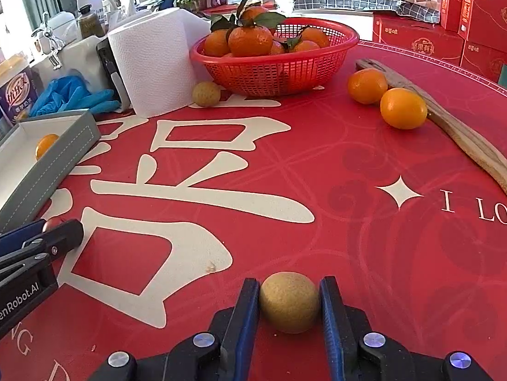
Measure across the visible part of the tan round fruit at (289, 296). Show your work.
Physical size: about 2.6 cm
Opposite edges: (289, 271), (289, 334)
Apparent size = 334 - 271 = 63 px
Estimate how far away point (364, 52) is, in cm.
33.7
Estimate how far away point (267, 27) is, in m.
0.237
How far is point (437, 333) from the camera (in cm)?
11.1
